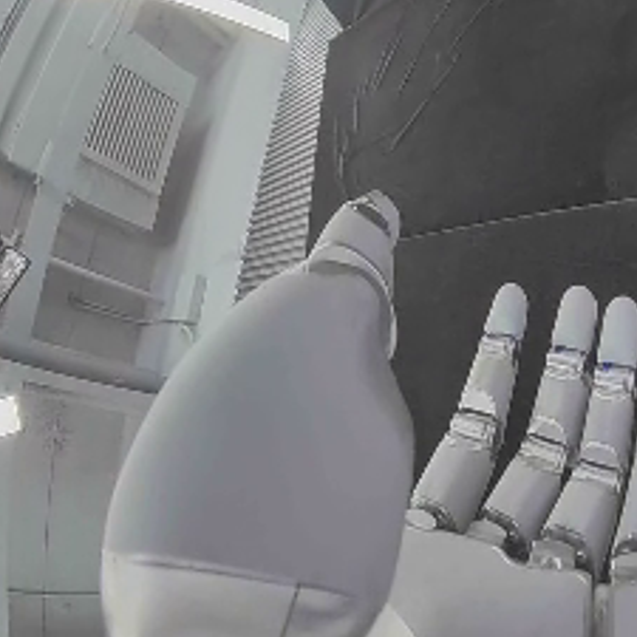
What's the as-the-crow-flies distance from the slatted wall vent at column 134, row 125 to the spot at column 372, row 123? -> roughly 1.60 m
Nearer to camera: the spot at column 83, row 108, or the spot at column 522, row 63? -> Closer: the spot at column 522, row 63
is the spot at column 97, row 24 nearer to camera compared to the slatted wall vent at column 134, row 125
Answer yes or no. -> Yes
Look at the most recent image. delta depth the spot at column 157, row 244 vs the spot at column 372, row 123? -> Estimated 1.18 m.
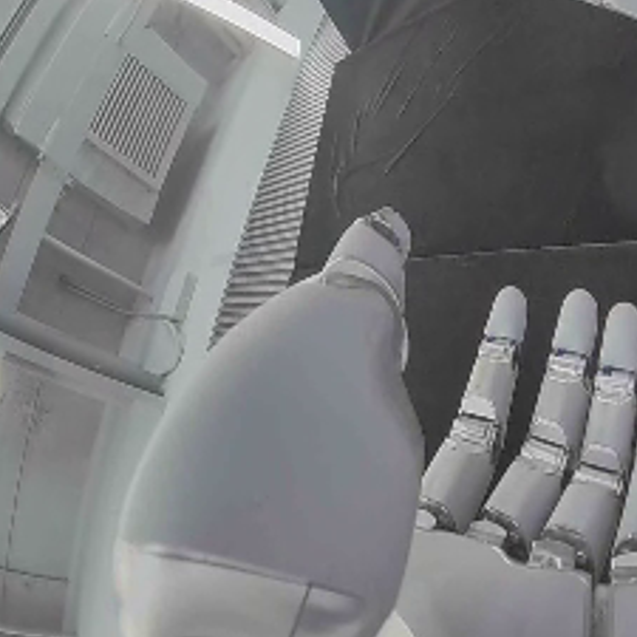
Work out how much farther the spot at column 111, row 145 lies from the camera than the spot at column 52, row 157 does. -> 0.38 m.
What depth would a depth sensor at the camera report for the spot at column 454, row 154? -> About 0.92 m from the camera.
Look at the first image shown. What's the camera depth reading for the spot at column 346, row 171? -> Somewhere near 1.24 m.
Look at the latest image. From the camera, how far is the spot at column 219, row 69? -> Roughly 2.26 m.
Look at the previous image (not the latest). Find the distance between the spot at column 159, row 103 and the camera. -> The depth is 2.14 m.
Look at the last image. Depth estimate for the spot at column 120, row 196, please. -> Maybe 2.12 m.
